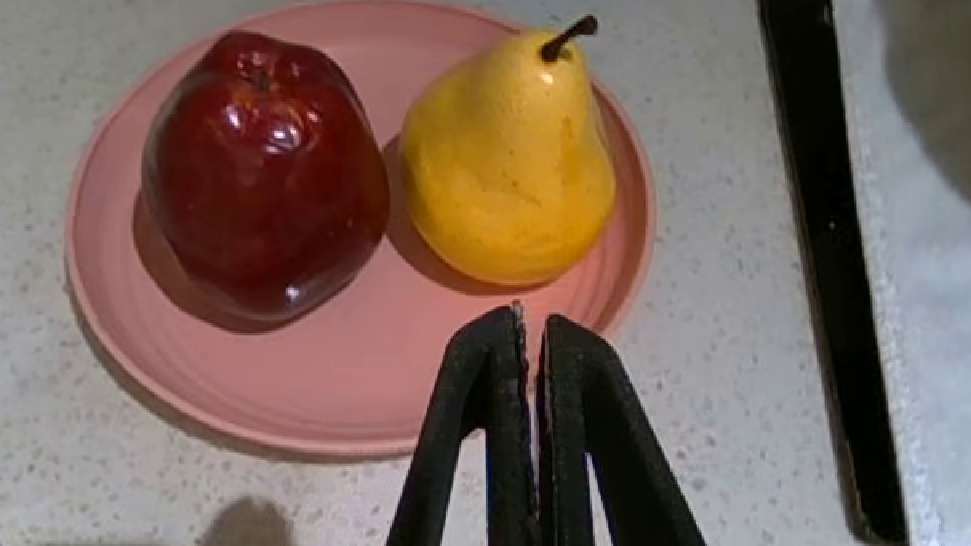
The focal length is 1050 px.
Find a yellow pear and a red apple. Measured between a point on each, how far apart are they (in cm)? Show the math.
Yellow pear: pixel (509, 157), depth ≈ 30.6 cm
Red apple: pixel (264, 175), depth ≈ 29.3 cm
Difference across the image ≈ 7.0 cm
Depth difference = 30.6 - 29.3 = 1.3 cm
Total distance = sqrt(difference across the image^2 + depth difference^2) = sqrt(7.0^2 + 1.3^2) = 7.1 cm
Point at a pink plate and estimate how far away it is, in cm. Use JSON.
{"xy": [335, 375], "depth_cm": 34.6}
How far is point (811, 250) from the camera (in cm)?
37.3
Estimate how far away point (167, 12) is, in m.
0.44
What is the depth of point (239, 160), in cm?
29.2
